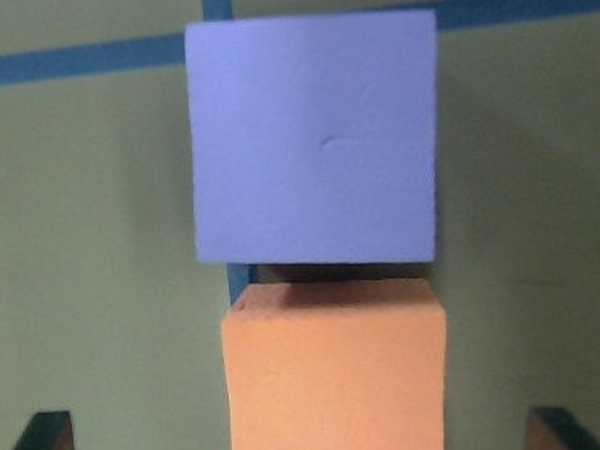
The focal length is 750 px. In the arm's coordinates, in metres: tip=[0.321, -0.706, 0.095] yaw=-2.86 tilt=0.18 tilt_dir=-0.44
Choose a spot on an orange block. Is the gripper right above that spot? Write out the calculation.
Orange block: pixel (333, 364)
Going straight down, the gripper lands at: (310, 385)
Offset right in the picture ≈ 0.006 m
Offset up in the picture ≈ 0.006 m
Picture right, in the arm's axes = (cos(yaw), sin(yaw)) = (cos(-2.86), sin(-2.86)) = (-0.961, -0.278)
Picture up, in the arm's axes = (-sin(yaw), cos(yaw)) = (0.278, -0.961)
Move = offset right · picture right + offset up · picture up = 0.006 · (-0.961, -0.278) + 0.006 · (0.278, -0.961) = (-0.004, -0.007) m
Target = tip + move = (0.321, -0.706) + (-0.004, -0.007) = (0.317, -0.713) m
Length of the move = √((-0.004)² + (-0.007)²) = 0.008 m
Lined up (within 0.02 m)? 0.008 < 0.02, so yes
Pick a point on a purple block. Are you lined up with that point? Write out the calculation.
Purple block: pixel (312, 108)
Going straight down, the gripper lands at: (310, 385)
Offset right in the picture ≈ 0.001 m
Offset up in the picture ≈ 0.069 m
Picture right, in the arm's axes = (cos(yaw), sin(yaw)) = (cos(-2.86), sin(-2.86)) = (-0.961, -0.278)
Picture up, in the arm's axes = (-sin(yaw), cos(yaw)) = (0.278, -0.961)
Move = offset right · picture right + offset up · picture up = 0.001 · (-0.961, -0.278) + 0.069 · (0.278, -0.961) = (0.018, -0.067) m
Target = tip + move = (0.321, -0.706) + (0.018, -0.067) = (0.339, -0.773) m
Length of the move = √(0.018² + (-0.067)²) = 0.069 m
Lined up (within 0.02 m)? 0.069 ≥ 0.02, so no
